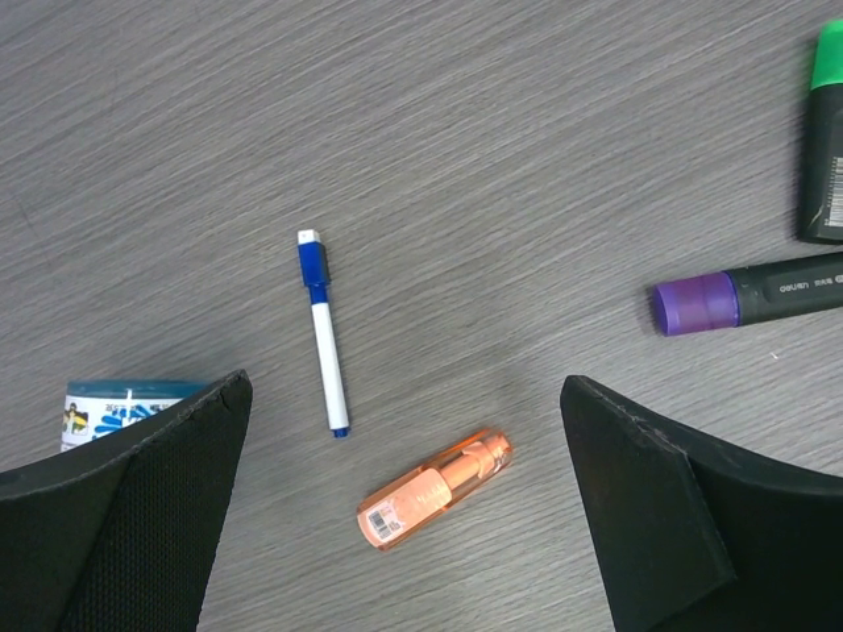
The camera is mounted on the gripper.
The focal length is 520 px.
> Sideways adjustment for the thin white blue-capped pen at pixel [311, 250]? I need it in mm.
For the thin white blue-capped pen at pixel [311, 250]: 54 mm to the left.
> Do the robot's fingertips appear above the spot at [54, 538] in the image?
Yes.
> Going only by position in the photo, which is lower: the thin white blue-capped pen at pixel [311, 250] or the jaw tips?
The jaw tips are lower in the photo.
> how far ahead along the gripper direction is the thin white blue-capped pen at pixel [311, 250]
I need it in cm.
Close to 12.1 cm.
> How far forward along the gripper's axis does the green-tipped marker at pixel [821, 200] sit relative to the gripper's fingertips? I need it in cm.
Estimated 11.2 cm.
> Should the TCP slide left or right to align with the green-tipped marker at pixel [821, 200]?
For the green-tipped marker at pixel [821, 200], it's right.
